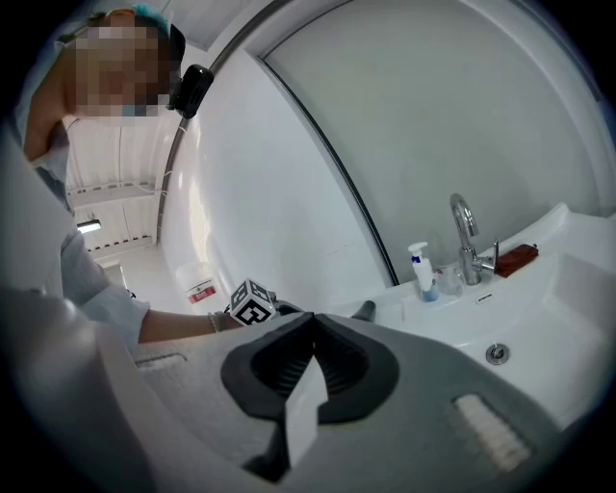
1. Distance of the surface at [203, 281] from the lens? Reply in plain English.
The photo places the surface at [203, 281] at a depth of 88 cm.
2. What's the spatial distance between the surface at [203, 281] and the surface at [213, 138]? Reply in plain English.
Straight-line distance, the surface at [203, 281] to the surface at [213, 138]: 103 cm.
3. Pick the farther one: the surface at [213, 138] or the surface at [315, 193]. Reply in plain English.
In terms of distance to the camera, between the surface at [213, 138] and the surface at [315, 193] the larger belongs to the surface at [213, 138].
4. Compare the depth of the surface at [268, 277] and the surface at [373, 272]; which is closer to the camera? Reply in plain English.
When the surface at [268, 277] and the surface at [373, 272] are compared by distance to the camera, the closer is the surface at [373, 272].
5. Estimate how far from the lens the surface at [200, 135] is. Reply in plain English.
The photo places the surface at [200, 135] at a depth of 88 cm.
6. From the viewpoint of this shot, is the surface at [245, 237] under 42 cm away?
Nope.
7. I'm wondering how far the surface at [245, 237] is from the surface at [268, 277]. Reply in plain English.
The real-world distance between the surface at [268, 277] and the surface at [245, 237] is approximately 26 cm.
